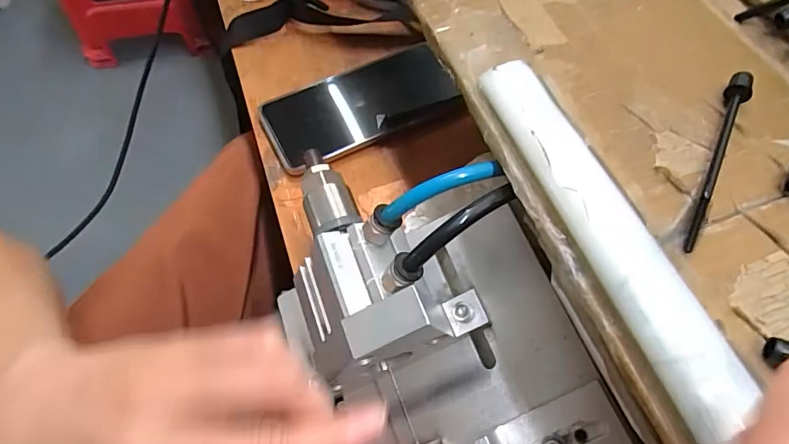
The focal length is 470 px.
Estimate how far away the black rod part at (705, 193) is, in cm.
20.3
